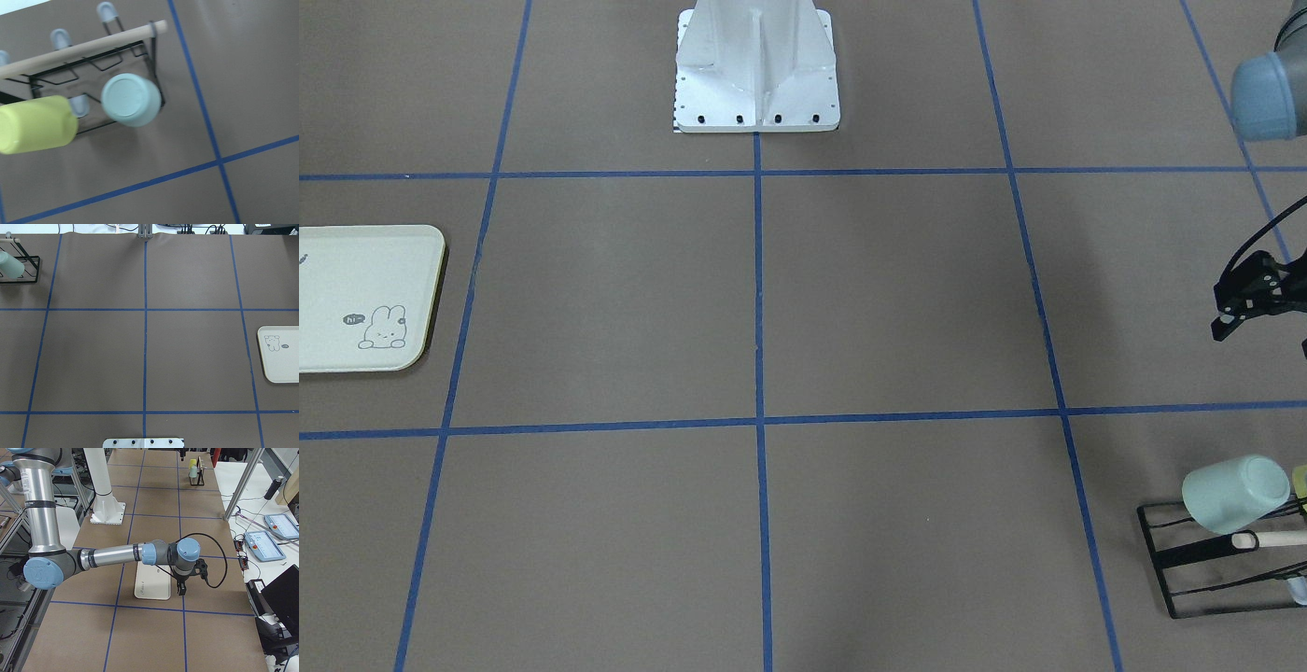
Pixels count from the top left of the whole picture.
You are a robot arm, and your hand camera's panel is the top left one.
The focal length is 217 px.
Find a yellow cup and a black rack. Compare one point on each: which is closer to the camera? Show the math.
Yellow cup: pixel (38, 124), depth: about 25.9 cm
Black rack: pixel (154, 61), depth: about 32.8 cm
Comparison: 25.9 < 32.8
Answer: yellow cup
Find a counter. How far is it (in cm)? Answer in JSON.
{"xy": [243, 70], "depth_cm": 41.6}
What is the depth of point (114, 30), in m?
0.43
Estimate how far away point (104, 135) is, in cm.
40.5
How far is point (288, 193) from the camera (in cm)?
38.9
